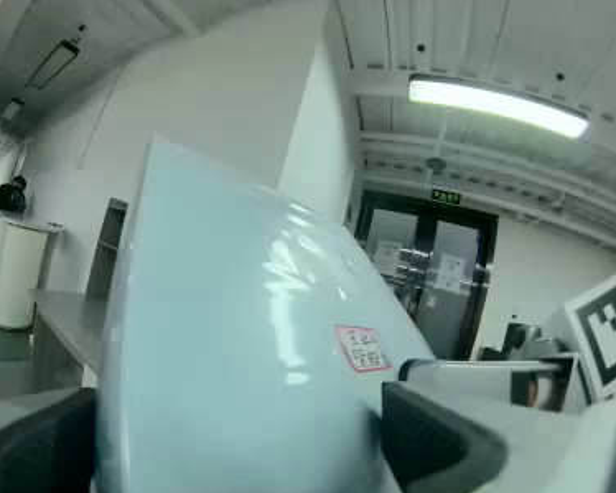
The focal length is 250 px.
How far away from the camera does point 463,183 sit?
3.003 meters

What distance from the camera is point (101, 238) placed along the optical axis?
1093 mm

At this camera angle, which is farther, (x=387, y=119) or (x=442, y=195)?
(x=442, y=195)

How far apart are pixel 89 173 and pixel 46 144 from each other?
1.962 meters

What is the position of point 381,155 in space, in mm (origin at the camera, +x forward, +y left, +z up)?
(3204, -963, 1164)

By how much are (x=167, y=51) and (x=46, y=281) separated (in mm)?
2262

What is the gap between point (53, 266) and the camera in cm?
143.2

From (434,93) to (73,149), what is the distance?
10.054 ft

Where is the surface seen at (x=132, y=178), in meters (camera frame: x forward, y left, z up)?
(1.293, 1.070, 0.456)

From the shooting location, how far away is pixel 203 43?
1409 millimetres

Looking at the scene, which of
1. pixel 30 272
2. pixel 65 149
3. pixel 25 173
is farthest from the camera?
pixel 25 173

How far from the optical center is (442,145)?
88.99 inches

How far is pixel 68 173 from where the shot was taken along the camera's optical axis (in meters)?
1.642

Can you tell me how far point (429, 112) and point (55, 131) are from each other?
4.303 metres

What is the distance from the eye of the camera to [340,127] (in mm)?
1767

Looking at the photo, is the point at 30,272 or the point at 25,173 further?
the point at 25,173

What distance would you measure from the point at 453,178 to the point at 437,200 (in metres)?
0.559

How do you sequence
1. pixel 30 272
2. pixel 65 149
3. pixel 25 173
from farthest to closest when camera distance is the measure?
1. pixel 25 173
2. pixel 65 149
3. pixel 30 272

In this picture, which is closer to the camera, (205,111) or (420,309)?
(205,111)

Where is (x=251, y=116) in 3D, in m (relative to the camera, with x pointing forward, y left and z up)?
(1.130, 0.252, 0.640)

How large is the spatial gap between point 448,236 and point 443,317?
42.93 inches

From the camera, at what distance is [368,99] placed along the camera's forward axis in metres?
2.245

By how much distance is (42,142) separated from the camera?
2192 mm
